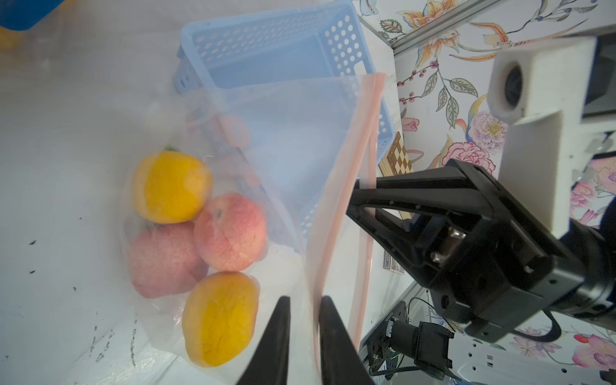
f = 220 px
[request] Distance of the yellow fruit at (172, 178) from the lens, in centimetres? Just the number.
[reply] 15.8
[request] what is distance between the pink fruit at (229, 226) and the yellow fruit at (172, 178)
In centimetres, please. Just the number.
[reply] 5.3
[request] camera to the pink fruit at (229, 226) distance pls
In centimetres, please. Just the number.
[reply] 16.2
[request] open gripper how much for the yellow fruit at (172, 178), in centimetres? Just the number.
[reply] 5.8
